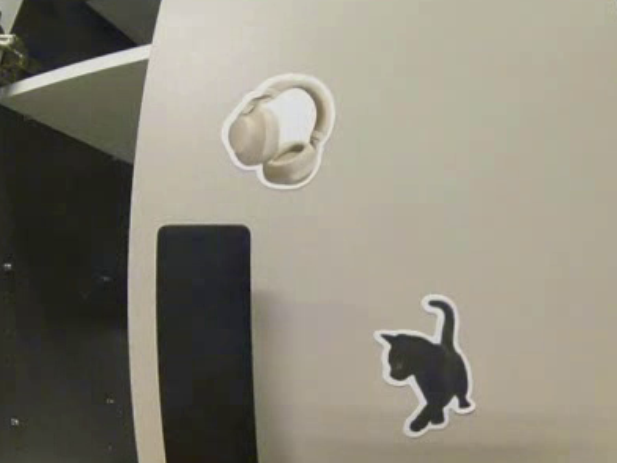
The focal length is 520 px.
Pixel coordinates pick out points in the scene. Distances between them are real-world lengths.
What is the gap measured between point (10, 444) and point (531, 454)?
42.8cm

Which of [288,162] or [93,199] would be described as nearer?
[288,162]

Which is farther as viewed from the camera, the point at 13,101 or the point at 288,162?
the point at 13,101

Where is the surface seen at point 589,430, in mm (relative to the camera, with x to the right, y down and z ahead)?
(127, 103, 185)

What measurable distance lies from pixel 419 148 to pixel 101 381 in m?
0.492

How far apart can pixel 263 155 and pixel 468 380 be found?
0.489 feet

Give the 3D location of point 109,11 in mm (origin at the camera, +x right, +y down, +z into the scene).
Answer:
(-230, -284, 486)

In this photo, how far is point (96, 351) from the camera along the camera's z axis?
53.0cm

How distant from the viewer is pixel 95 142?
20.89 inches

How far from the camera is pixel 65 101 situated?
407 mm

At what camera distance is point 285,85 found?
238 millimetres

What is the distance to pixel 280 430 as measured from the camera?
0.208 metres

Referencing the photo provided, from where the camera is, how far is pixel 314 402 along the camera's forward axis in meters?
0.209

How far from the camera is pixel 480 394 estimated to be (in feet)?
0.651

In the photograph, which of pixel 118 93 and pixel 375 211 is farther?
pixel 118 93

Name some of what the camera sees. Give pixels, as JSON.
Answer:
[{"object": "tall black handle", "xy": [206, 383]}]

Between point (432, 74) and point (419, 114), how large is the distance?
25 mm

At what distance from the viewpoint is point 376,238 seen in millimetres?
218
